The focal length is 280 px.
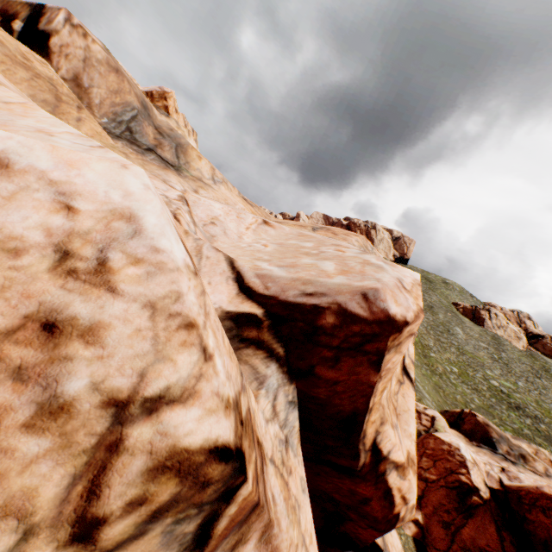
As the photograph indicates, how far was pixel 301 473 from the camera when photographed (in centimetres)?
565

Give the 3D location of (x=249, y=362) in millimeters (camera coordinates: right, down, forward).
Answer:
(-540, 1779, 5664)

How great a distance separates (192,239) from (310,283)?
9.58ft

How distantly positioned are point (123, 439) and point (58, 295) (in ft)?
5.30

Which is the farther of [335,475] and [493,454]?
[493,454]

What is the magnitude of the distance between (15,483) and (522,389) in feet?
193

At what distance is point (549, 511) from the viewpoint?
14727mm

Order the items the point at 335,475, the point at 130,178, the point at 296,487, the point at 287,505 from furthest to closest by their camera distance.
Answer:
the point at 335,475
the point at 296,487
the point at 287,505
the point at 130,178

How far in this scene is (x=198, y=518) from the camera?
322 cm

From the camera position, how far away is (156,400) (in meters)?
3.03

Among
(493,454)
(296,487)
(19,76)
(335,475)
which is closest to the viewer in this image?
(296,487)

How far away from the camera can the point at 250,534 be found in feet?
12.7

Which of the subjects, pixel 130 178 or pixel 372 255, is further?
pixel 372 255

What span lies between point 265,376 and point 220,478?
243 cm

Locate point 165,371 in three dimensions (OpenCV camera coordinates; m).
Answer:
(-1.27, 1.09, 3.17)

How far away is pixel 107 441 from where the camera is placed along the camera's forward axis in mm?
2719

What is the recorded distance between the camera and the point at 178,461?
9.76 ft

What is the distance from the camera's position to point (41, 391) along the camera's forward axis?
8.46 feet

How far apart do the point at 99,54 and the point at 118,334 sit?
1317 cm

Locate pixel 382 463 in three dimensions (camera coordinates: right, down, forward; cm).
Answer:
(289, 509, 748)

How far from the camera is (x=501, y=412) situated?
115ft

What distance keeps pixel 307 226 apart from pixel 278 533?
14045 millimetres

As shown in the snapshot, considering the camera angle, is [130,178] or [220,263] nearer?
[130,178]
